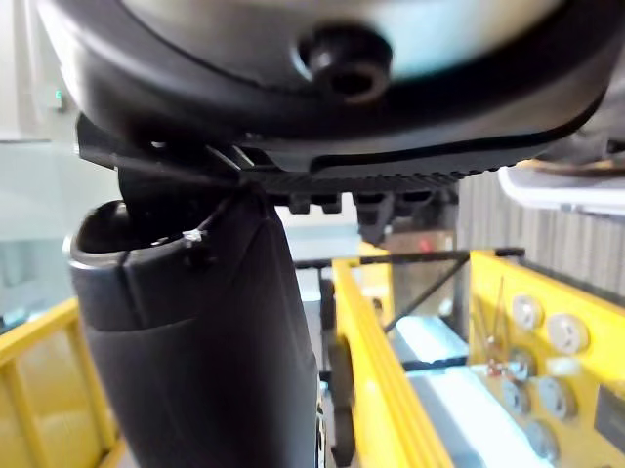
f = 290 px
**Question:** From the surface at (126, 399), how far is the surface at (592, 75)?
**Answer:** 9.8 centimetres

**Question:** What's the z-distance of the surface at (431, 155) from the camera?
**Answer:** 6.6 centimetres

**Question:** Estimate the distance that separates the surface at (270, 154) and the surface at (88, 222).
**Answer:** 4.0 centimetres

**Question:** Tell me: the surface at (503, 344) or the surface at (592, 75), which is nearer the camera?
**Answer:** The surface at (592, 75)

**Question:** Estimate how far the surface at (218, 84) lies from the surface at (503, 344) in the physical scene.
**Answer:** 104.6 centimetres

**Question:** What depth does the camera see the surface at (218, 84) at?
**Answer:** 4.9 centimetres

